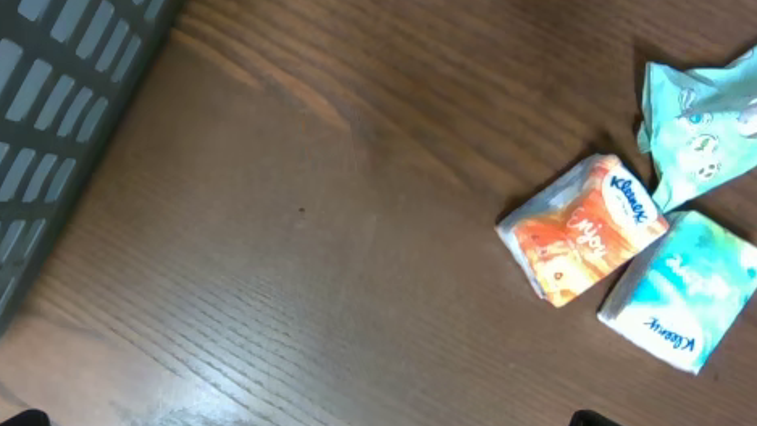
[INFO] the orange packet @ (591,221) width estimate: 7 centimeters
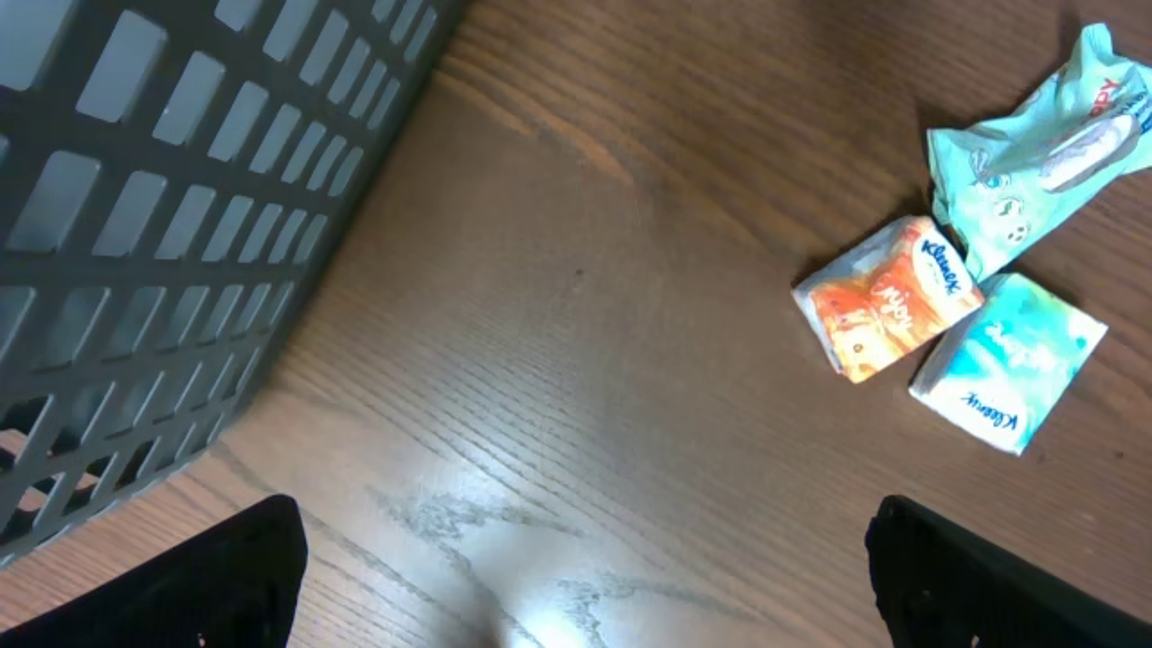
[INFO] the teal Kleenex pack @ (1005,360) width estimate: 5 centimeters
